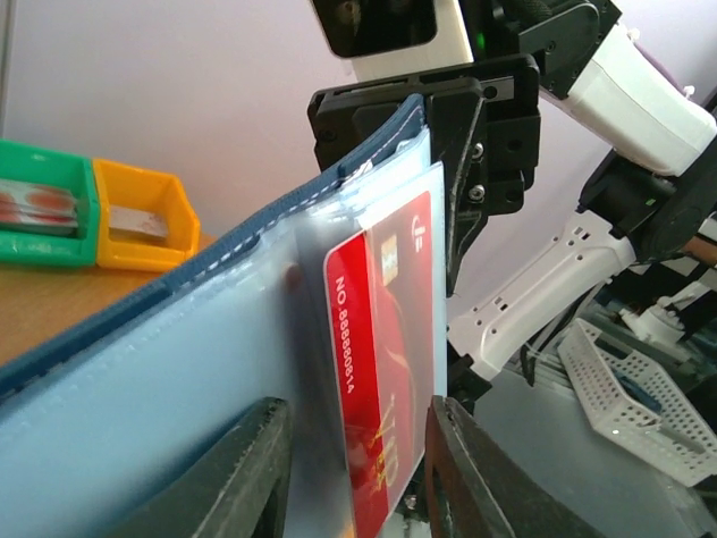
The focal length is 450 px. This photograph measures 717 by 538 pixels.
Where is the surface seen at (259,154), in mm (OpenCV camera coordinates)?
(-159, -183, 709)

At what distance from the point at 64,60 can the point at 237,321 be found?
804 millimetres

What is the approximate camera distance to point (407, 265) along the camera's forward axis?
0.10 meters

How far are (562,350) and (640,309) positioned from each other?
58.9 centimetres

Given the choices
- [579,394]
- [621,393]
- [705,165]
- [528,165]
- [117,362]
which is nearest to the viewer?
[117,362]

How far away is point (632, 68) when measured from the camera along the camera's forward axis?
29.5 centimetres

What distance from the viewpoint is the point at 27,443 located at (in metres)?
0.06

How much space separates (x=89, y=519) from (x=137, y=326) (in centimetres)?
2.8

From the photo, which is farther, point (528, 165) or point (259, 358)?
point (528, 165)

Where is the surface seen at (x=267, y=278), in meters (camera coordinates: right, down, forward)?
(-0.017, 0.002, 0.080)

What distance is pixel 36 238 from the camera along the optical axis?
482 millimetres

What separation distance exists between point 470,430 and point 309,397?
3.5cm

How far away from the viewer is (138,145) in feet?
2.35

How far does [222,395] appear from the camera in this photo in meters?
0.08

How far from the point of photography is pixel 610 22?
259mm

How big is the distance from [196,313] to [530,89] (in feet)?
0.57

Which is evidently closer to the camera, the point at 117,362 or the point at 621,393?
the point at 117,362

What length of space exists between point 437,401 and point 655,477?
2.771 ft

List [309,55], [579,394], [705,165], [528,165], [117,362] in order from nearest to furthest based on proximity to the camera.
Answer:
[117,362], [528,165], [705,165], [309,55], [579,394]

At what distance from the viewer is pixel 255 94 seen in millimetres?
671

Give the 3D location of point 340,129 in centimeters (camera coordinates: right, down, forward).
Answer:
(-0.8, -6.1, 19.3)

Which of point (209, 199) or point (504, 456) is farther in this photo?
point (209, 199)

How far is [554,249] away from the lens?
44.7 centimetres
